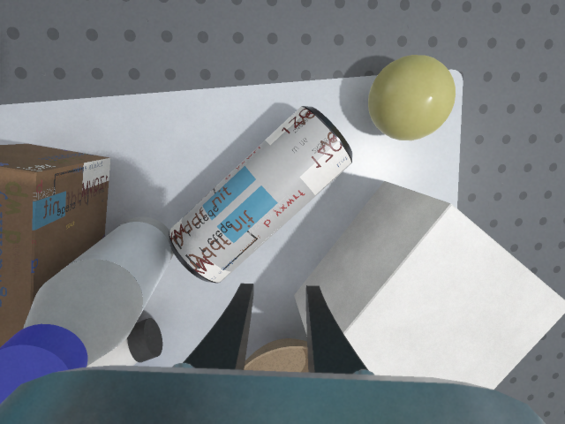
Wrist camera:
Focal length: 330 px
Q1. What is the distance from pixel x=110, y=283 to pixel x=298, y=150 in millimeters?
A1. around 127 mm

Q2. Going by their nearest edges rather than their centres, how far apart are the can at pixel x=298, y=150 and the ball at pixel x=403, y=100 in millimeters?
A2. around 28 mm

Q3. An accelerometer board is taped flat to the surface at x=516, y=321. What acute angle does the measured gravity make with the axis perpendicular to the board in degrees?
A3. around 0 degrees

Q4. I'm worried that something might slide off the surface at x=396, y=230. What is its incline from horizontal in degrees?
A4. around 90 degrees

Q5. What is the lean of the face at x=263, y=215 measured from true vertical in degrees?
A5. around 77 degrees

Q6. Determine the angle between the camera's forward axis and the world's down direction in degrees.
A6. around 15 degrees

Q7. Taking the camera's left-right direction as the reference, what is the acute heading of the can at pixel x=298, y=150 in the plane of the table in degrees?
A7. around 42 degrees

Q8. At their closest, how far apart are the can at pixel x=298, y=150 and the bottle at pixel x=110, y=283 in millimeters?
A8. around 7 mm

